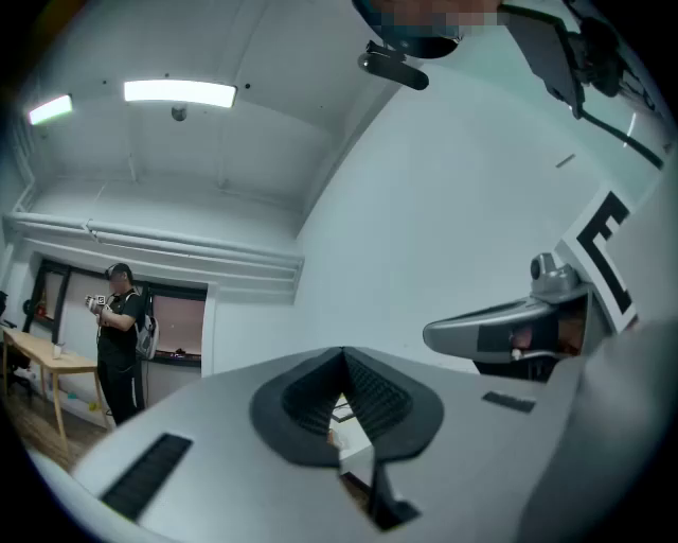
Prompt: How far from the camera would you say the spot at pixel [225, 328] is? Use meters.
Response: 1.45

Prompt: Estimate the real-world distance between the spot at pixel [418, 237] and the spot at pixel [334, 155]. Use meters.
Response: 1.91

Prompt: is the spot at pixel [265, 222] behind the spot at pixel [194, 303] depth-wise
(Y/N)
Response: Y

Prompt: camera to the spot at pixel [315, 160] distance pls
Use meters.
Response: 2.01

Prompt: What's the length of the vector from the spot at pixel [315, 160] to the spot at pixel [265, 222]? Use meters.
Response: 1.14

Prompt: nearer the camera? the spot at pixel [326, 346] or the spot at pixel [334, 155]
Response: spot at pixel [326, 346]

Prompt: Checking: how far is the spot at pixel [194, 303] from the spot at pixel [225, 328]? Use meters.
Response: 0.57

